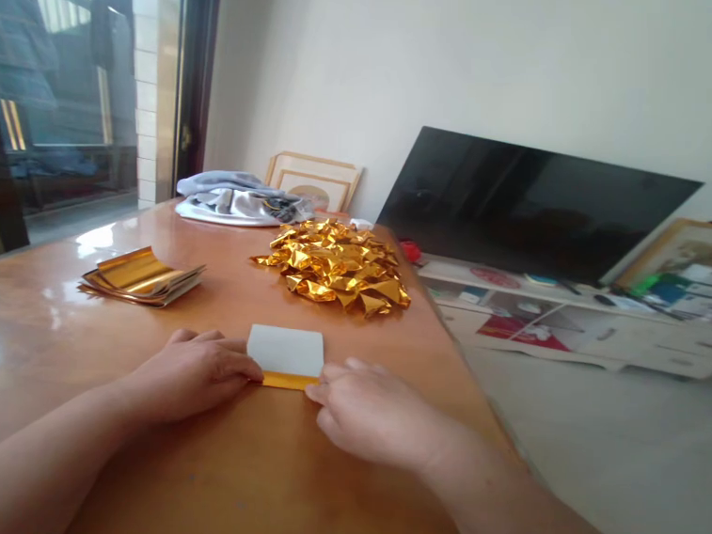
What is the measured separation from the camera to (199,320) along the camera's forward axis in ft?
1.41

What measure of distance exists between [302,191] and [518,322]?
162.0cm

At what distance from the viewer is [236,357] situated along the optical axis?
301 mm

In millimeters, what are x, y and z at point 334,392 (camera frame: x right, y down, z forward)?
(-22, 150, 279)

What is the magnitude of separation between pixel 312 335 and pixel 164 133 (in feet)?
4.56

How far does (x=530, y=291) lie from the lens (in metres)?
1.72

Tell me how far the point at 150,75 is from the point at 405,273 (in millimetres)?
1416

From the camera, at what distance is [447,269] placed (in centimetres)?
166.3

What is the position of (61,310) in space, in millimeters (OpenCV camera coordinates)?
(-417, 84, 364)

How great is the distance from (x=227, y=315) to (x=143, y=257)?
22.0cm

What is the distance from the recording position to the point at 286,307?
0.53 meters

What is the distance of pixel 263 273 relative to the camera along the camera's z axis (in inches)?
24.83

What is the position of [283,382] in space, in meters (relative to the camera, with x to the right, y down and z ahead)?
(-0.090, 0.185, 0.364)

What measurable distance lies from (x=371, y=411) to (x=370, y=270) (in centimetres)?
42.3

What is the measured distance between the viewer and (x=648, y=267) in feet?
6.66

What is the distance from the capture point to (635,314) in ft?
6.14

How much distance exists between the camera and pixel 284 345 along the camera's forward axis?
1.356 ft

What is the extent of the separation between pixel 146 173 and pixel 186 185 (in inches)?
25.48
